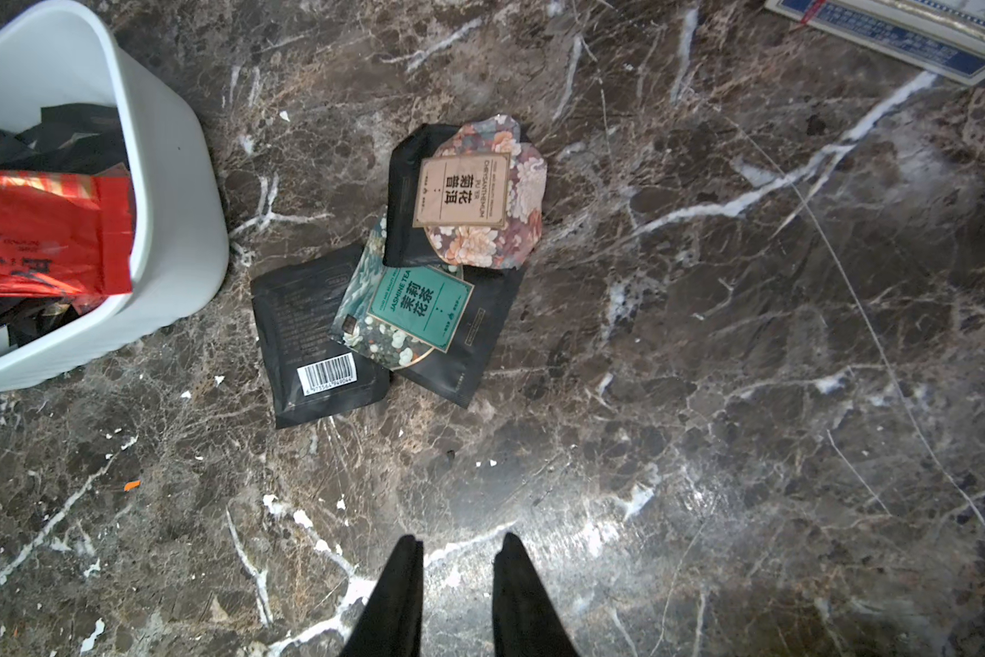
Is the arm lined up on the barcode at (327, 375), give or take 2 in? Yes or no?

no

find the forward offset of the barcode at (327, 375) from the fingertips along the tool axis
(in inches)

4.9 in

how far in front of the tool tip is the white-and-red card pack at (889, 27), along the approach
(in inches)

5.3 in

Which way must you shift to be aligned with the white-and-red card pack at (889, 27): left or right?

right

To line the tool tip up with the white-and-red card pack at (889, 27), do you move up or down in the image?

up

